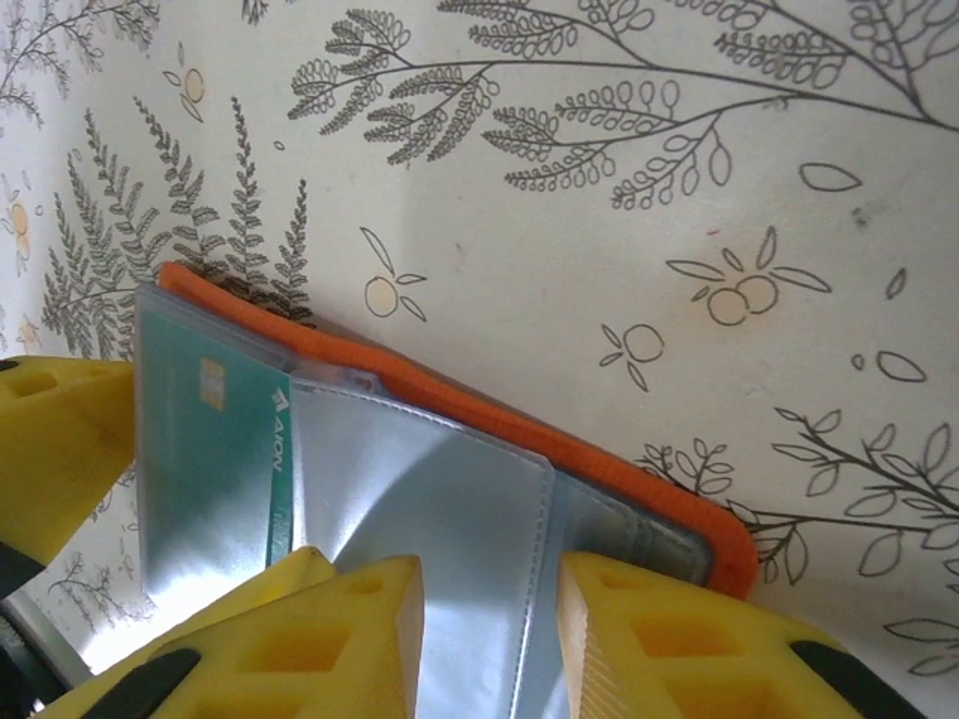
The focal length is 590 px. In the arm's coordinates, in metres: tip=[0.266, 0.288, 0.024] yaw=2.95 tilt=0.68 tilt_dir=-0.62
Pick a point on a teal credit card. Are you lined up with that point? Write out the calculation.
Teal credit card: pixel (215, 438)
Spot straight below the gripper: (508, 568)
Error right in the image ~ -0.075 m
Error up in the image ~ 0.011 m
Image right, in the arm's axes = (cos(yaw), sin(yaw)) = (cos(2.95), sin(2.95)) = (-0.982, 0.190)
Image up, in the arm's axes = (-sin(yaw), cos(yaw)) = (-0.190, -0.982)
Move = error right * image right + error up * image up = -0.075 * (-0.982, 0.190) + 0.011 * (-0.190, -0.982) = (0.072, -0.025) m
Goal = tip + move = (0.266, 0.288) + (0.072, -0.025) = (0.338, 0.263) m
Distance to move = sqrt(0.072**2 + (-0.025)**2) = 0.076 m
Lined up (within 0.02 m)? 0.076 >= 0.02, so no
